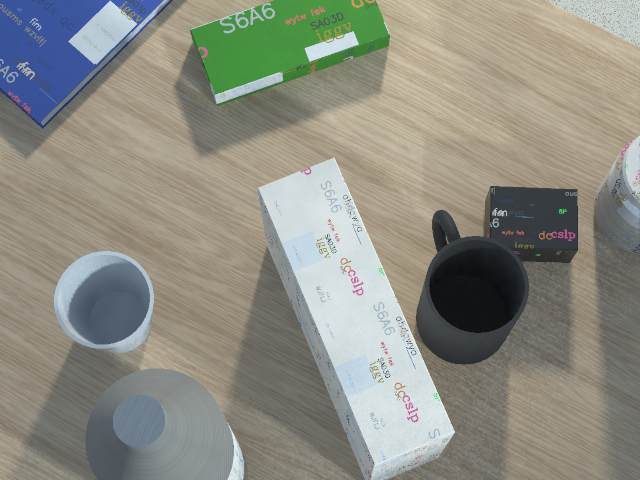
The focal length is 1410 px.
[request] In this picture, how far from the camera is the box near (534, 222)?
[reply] about 111.3 centimeters
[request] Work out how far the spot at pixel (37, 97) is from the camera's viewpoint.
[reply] about 117.3 centimeters
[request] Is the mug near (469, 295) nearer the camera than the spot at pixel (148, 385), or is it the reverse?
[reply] the spot at pixel (148, 385)
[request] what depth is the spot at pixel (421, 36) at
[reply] about 120.0 centimeters
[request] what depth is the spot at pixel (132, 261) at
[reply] about 106.9 centimeters
